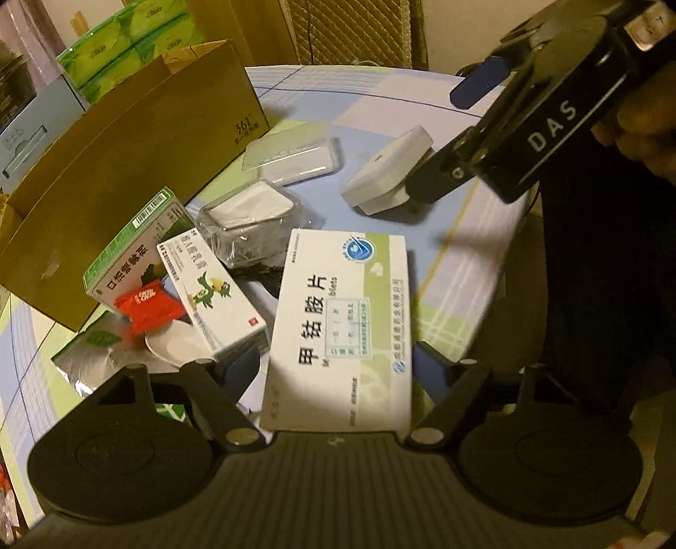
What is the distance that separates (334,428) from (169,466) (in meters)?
0.092

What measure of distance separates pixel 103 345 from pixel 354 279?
18.4cm

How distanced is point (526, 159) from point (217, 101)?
0.966 ft

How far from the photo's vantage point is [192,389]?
0.260 feet

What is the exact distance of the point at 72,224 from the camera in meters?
0.206

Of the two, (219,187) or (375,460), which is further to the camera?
(219,187)

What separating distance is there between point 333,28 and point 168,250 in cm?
86.9

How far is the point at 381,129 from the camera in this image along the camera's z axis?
29.6cm

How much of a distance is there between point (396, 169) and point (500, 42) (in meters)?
0.758

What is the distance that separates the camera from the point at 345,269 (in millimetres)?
172

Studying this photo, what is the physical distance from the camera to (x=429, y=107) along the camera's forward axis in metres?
0.301

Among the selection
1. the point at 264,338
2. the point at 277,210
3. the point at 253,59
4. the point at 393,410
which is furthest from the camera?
the point at 253,59

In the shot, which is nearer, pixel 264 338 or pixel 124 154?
pixel 264 338

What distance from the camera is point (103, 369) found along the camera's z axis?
16.0cm

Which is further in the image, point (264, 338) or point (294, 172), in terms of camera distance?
point (294, 172)

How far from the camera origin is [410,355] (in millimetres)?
146

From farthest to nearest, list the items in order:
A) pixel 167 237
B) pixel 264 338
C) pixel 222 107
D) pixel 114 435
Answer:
1. pixel 222 107
2. pixel 167 237
3. pixel 264 338
4. pixel 114 435

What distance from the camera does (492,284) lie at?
0.181m

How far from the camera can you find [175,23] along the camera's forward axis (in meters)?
0.406

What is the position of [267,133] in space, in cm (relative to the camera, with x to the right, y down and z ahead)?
(-8.2, -16.2, 34.5)

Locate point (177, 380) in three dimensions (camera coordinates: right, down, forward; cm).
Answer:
(-4.9, 3.5, 8.5)

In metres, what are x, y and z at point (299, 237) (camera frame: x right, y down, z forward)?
(-0.021, -0.019, 0.184)

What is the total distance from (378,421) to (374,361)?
1.14 inches
